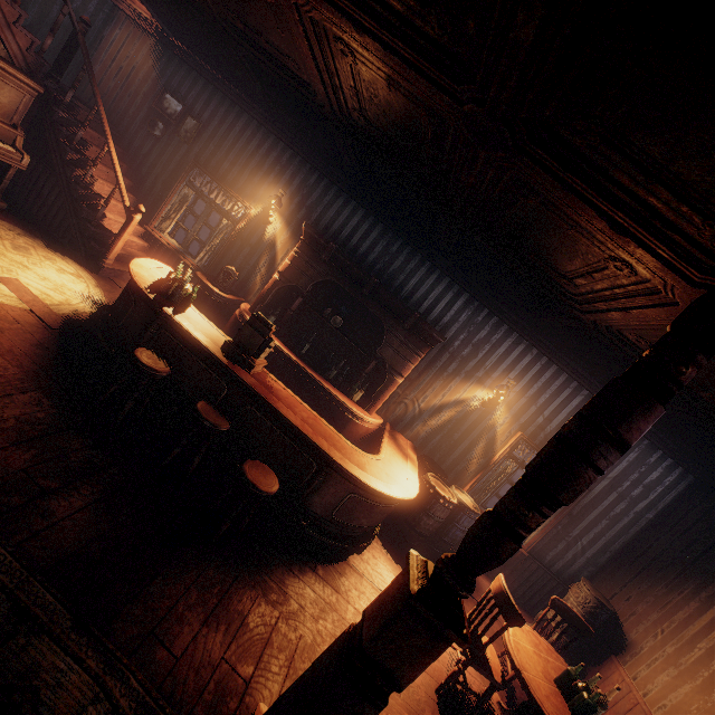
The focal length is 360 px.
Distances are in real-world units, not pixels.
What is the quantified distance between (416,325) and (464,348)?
3.50ft

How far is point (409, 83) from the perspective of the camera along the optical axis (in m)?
2.61

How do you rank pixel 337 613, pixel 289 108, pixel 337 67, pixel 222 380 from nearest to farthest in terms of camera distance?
pixel 337 67 < pixel 337 613 < pixel 222 380 < pixel 289 108

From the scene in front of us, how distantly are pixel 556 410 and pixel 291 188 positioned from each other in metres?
6.35

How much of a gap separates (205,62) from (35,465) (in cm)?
737

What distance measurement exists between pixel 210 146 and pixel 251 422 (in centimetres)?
578

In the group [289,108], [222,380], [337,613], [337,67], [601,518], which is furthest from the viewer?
[601,518]

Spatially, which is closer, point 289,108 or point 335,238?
point 289,108

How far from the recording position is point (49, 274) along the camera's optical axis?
4.95m

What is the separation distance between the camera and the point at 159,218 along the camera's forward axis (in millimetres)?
7102

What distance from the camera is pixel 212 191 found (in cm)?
689

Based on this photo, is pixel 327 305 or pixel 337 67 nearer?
pixel 337 67

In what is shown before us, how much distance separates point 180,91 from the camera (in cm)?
689

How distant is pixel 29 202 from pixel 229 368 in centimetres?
536

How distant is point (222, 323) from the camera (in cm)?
697

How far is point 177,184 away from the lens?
6957mm

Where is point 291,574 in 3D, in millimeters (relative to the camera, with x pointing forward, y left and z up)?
(3543, 659, -2153)

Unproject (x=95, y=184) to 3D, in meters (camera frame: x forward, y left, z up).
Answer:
(6.27, 4.60, 3.03)

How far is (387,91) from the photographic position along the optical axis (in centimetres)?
292

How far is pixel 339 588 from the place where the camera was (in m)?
3.84

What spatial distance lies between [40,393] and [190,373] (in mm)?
1323

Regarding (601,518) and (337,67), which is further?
(601,518)

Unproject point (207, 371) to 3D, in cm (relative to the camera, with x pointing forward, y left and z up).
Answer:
(416, 175, -16)
